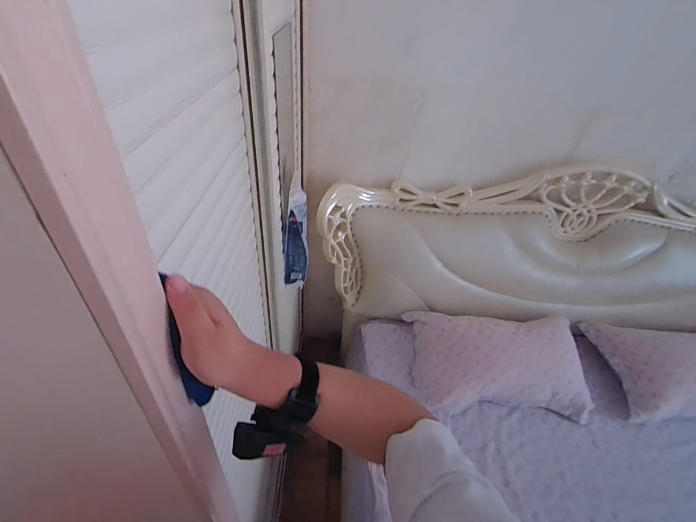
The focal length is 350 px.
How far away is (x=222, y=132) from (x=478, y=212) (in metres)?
1.238

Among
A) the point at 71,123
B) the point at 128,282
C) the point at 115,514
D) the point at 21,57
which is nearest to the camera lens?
the point at 21,57

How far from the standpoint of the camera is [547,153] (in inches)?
55.67

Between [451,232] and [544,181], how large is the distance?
436 mm

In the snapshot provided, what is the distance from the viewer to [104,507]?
0.903 m

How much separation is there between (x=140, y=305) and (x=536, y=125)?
1.604m

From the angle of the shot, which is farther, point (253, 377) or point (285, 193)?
point (285, 193)

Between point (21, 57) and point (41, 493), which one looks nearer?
point (21, 57)

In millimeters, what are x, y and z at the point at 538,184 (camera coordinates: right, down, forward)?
(815, -329, 1509)

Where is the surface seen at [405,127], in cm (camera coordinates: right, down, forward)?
(23.6, -54.5, 143.6)

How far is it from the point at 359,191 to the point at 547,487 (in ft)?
3.971

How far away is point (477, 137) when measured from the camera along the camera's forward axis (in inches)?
54.95

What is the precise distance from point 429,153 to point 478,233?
0.436 m

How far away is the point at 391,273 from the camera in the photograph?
1.647 meters

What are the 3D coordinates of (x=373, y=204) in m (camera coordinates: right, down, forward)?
(0.114, -0.250, 1.551)

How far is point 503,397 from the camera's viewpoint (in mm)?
1300

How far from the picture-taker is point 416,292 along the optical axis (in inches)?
63.70

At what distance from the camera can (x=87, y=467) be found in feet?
2.909

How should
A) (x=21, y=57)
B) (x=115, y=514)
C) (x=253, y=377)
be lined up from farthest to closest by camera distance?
(x=115, y=514), (x=253, y=377), (x=21, y=57)

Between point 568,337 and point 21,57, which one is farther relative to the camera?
point 568,337

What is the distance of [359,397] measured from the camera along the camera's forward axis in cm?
38.4

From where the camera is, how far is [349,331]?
173.4 cm

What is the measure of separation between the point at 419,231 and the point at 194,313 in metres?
1.373
